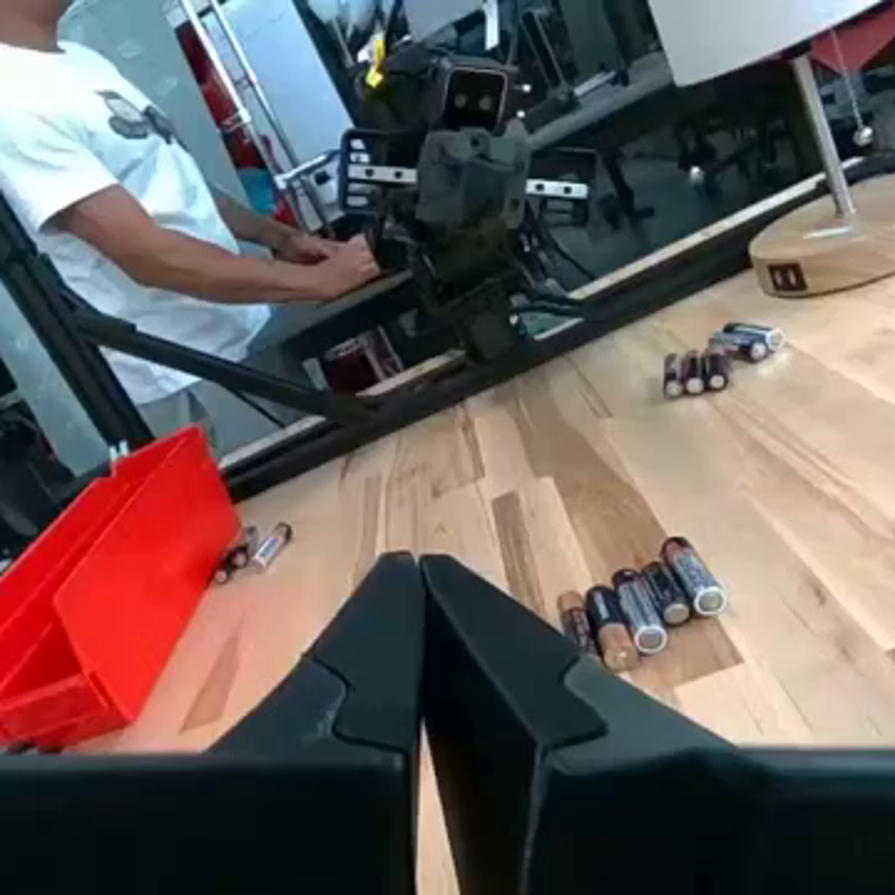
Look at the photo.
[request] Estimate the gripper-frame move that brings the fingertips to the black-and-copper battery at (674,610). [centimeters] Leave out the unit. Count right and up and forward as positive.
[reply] [+13.1, -13.5, +21.2]
